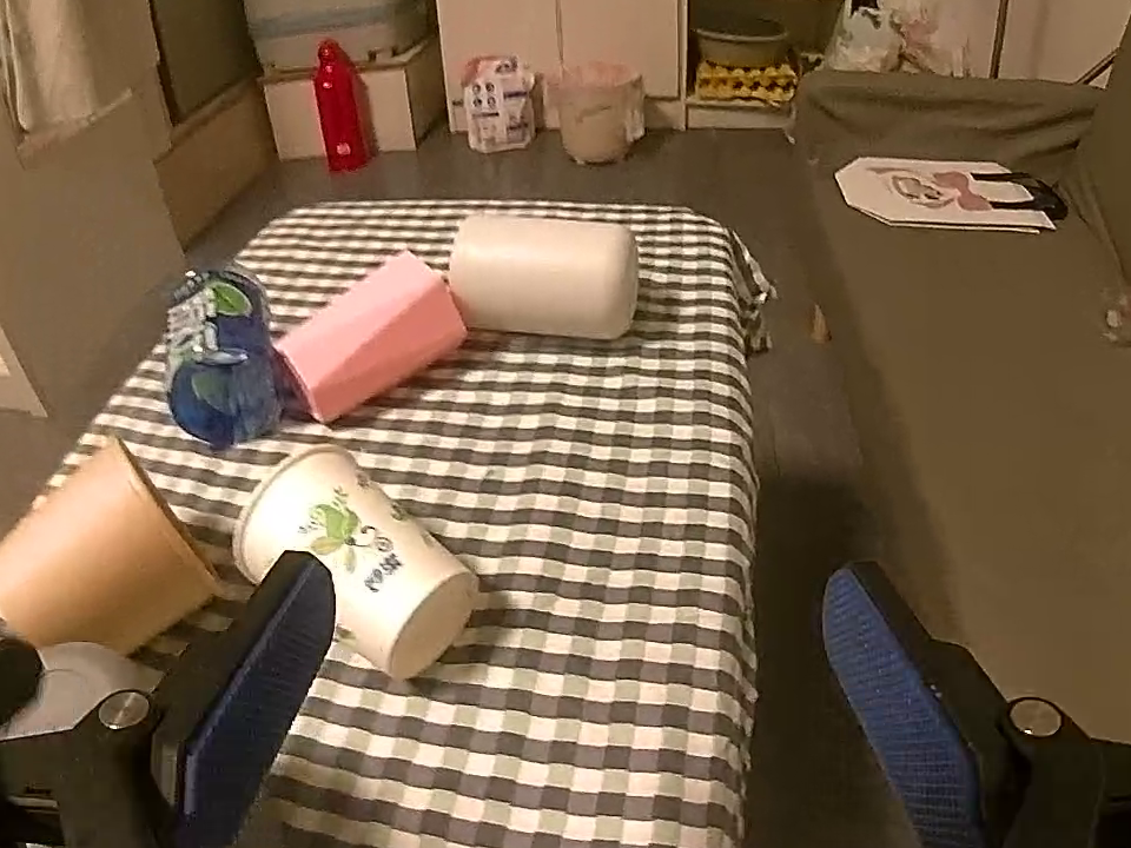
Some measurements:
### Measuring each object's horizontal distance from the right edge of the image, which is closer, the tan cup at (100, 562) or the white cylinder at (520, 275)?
The white cylinder

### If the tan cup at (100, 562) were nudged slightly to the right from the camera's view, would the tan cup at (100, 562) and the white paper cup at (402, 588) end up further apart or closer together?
Closer together

